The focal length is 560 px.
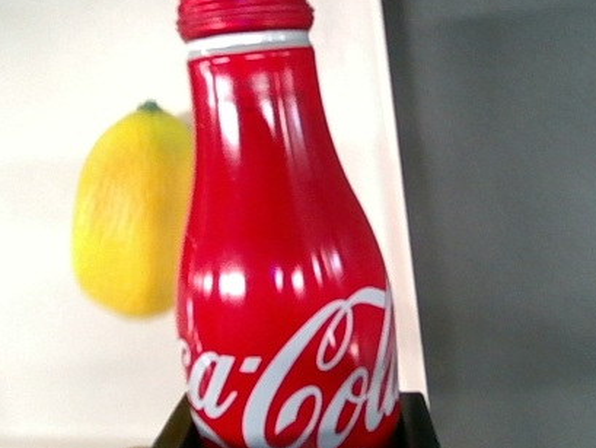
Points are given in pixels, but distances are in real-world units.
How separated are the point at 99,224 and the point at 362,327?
0.115m

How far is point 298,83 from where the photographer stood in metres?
0.106

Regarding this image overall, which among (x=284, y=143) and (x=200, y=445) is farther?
(x=200, y=445)

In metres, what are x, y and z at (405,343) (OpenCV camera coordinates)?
(0.041, 0.045, 0.210)

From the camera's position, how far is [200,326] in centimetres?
11.2

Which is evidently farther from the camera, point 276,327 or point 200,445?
point 200,445

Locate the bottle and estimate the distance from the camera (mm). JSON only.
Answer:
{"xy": [283, 313], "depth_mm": 106}

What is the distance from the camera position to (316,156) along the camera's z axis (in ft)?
0.357

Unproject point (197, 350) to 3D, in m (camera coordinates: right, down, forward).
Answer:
(-0.020, 0.025, 0.114)

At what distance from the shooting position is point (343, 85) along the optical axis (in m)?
0.188

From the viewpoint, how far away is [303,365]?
0.108 meters

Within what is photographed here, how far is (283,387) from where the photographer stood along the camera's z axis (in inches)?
4.27

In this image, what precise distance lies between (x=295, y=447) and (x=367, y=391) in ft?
0.060

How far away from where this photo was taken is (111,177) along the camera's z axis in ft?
0.625

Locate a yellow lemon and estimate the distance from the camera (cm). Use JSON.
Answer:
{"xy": [130, 213], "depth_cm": 18.9}

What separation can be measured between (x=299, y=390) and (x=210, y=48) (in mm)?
67

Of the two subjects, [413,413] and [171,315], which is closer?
[413,413]

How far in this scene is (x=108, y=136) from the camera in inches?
7.72
